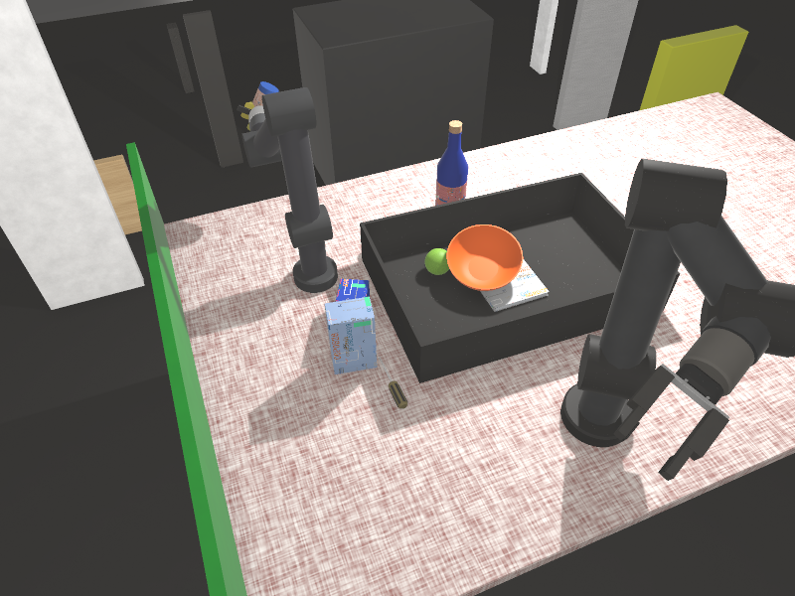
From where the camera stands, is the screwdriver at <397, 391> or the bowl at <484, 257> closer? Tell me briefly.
The screwdriver is closer.
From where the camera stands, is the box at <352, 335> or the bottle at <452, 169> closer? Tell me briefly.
The box is closer.
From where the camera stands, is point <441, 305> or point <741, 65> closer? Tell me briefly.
Point <441, 305> is closer.
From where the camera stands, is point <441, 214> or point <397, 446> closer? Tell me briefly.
Point <397, 446> is closer.
